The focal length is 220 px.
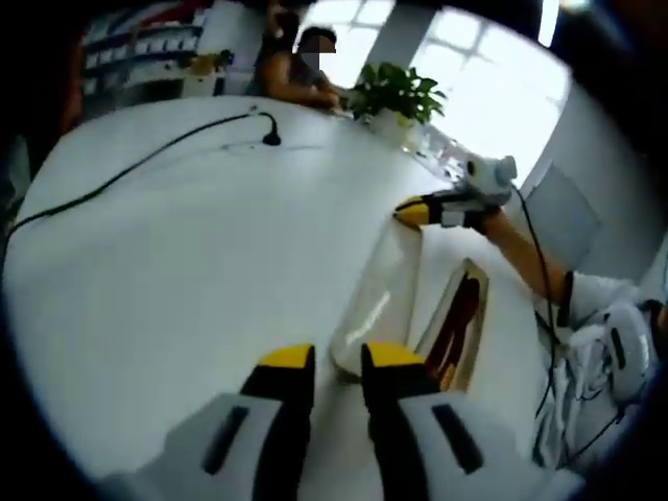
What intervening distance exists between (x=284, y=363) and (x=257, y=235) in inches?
5.21

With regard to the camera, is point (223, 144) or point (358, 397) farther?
point (223, 144)

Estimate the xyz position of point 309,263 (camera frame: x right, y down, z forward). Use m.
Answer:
(-0.026, 0.012, 0.189)

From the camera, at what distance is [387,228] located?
28.2 centimetres

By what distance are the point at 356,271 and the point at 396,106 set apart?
843mm

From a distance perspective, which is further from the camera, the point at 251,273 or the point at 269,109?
the point at 269,109

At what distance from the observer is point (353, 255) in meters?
0.218

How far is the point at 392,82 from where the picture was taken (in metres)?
0.681

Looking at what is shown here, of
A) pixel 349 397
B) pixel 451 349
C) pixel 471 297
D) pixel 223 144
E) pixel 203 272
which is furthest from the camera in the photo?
pixel 223 144

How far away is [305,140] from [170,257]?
387mm

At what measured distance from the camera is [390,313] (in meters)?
0.182

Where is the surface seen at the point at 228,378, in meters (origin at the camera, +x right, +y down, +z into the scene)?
(-0.065, 0.076, 0.100)

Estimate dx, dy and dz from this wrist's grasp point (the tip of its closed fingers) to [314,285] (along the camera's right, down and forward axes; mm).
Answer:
(-17, -21, 50)

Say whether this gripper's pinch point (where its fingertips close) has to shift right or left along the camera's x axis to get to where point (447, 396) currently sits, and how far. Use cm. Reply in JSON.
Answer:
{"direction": "right", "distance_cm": 4.1}

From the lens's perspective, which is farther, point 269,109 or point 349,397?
point 269,109

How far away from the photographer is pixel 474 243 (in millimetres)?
375

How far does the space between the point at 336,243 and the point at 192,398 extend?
185 mm

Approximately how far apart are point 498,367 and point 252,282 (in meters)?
0.271

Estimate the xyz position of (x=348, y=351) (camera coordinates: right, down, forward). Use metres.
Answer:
(0.006, 0.072, 0.143)

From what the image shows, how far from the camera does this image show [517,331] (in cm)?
23.0

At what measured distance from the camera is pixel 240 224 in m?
0.192

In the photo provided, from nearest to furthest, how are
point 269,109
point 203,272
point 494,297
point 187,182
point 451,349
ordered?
point 203,272 → point 451,349 → point 187,182 → point 494,297 → point 269,109

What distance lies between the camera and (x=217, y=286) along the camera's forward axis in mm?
140

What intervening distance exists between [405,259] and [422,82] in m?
0.853

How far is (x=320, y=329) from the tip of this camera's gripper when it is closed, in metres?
0.027

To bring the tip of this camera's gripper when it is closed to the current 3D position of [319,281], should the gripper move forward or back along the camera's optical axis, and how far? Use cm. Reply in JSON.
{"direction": "forward", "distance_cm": 5.5}

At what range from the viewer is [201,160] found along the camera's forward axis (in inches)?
9.72
